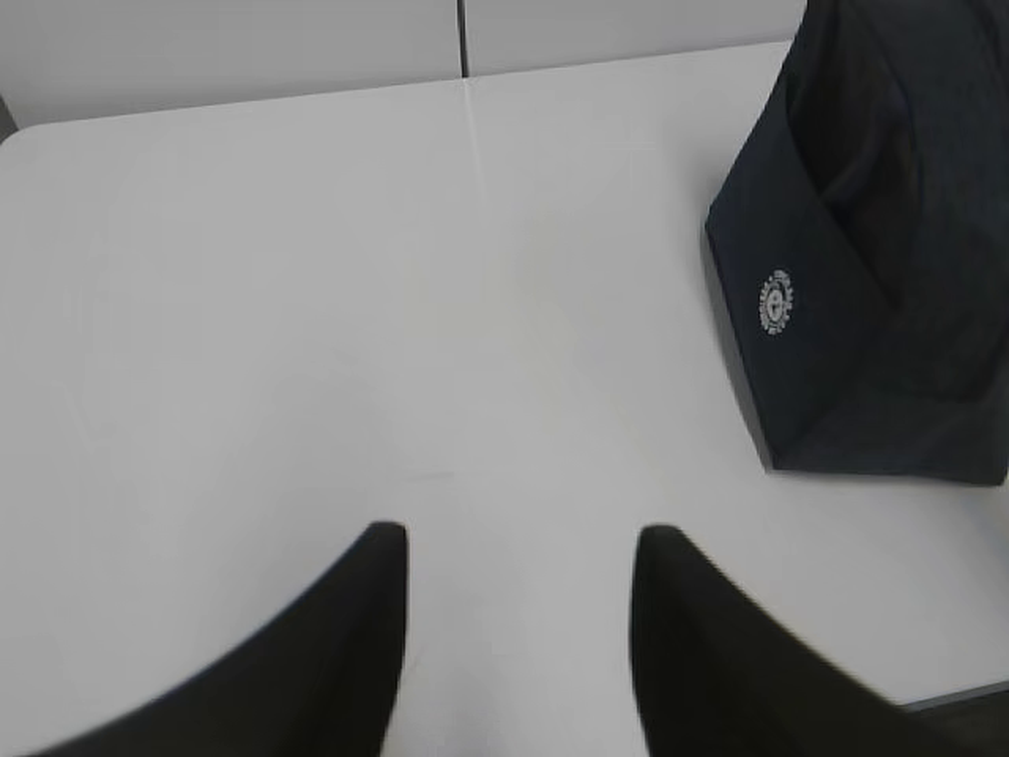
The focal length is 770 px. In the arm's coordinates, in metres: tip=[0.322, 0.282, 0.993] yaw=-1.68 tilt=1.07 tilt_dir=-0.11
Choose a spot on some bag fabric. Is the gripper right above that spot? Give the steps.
Bag fabric: pixel (860, 213)
Where the gripper would land: below the picture
Error right in the picture ≈ 0.158 m
Error up in the picture ≈ 0.230 m
Picture right, in the arm's axes = (cos(yaw), sin(yaw)) = (cos(-1.68), sin(-1.68)) = (-0.109, -0.994)
Picture up, in the arm's axes = (-sin(yaw), cos(yaw)) = (0.994, -0.109)
Move = error right · picture right + error up · picture up = 0.158 · (-0.109, -0.994) + 0.230 · (0.994, -0.109) = (0.211, -0.182) m
Goal = tip + move = (0.322, 0.282) + (0.211, -0.182) = (0.533, 0.100) m
Length of the move = √(0.211² + (-0.182)²) = 0.279 m
Lined up (within 0.02 m)? 0.279 ≥ 0.02, so no
